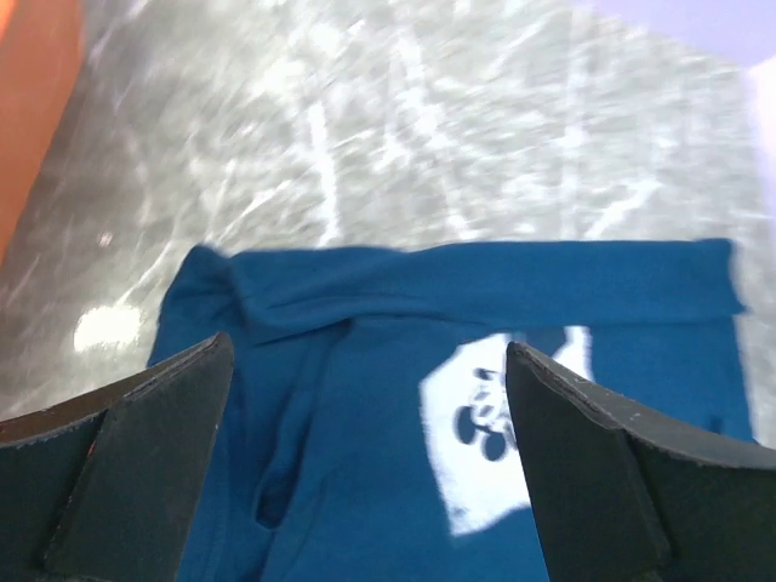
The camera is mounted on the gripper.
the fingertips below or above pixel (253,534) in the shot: above
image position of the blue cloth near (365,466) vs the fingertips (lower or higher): lower
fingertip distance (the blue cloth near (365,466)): 20.6 cm
